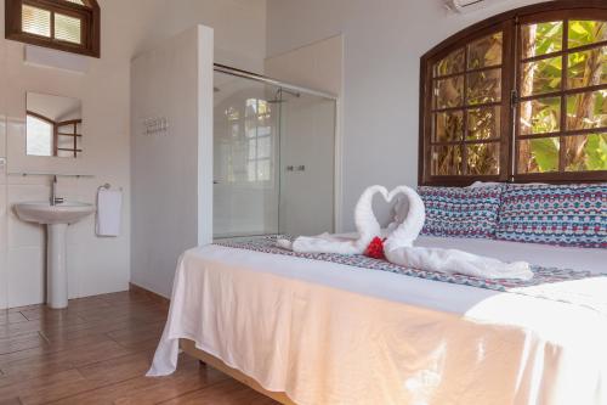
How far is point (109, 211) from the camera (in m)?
3.559
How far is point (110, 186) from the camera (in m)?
3.623
